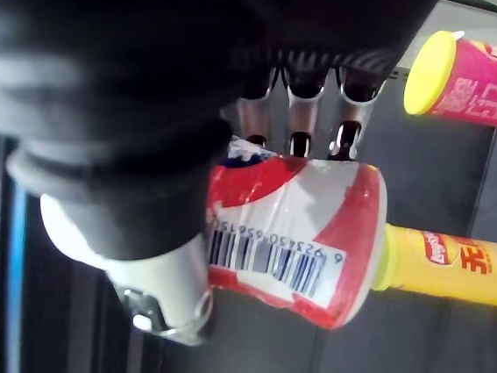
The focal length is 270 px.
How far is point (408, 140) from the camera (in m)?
0.47
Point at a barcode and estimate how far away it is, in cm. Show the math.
Position in the image: (297, 268)
Edges: (210, 239), (319, 276)
Span in the image = √((319 - 210)² + (276 - 239)²) = 115 px
True span ≈ 4.0 cm
Distance = focal length · true span / span in the image = 270 · 4.0 / 115 = 9.4 cm
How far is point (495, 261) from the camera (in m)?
0.25
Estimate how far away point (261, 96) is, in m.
0.12
